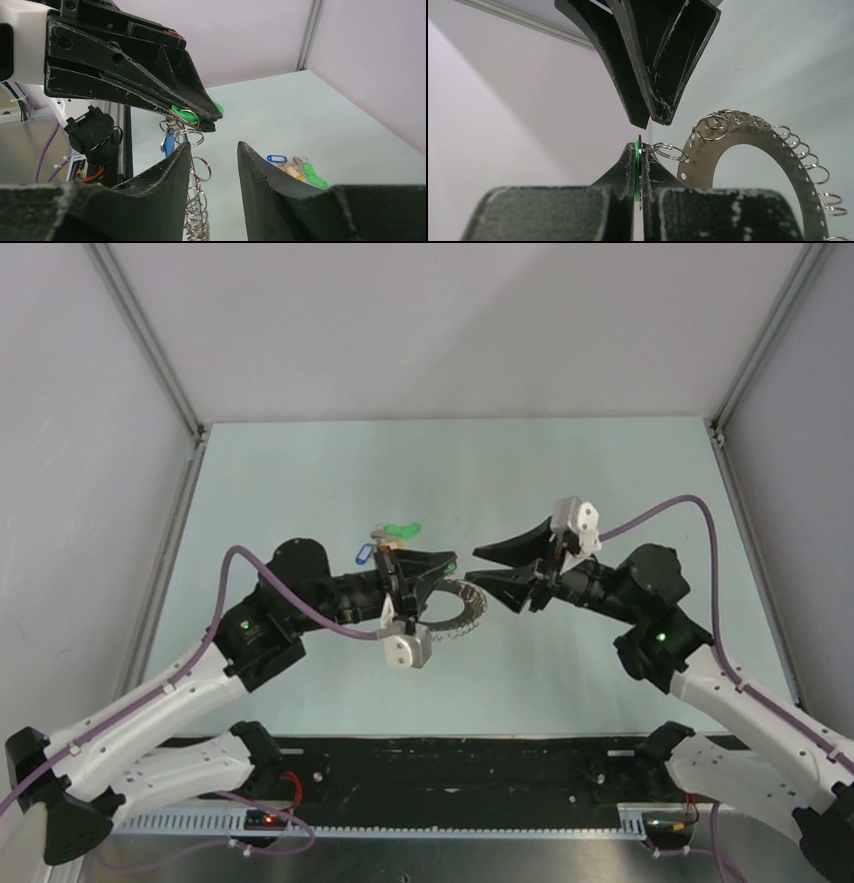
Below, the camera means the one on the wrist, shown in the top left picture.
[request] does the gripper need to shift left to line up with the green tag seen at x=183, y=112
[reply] Yes.
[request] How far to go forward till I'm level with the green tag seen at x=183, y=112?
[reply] 2.3 centimetres.
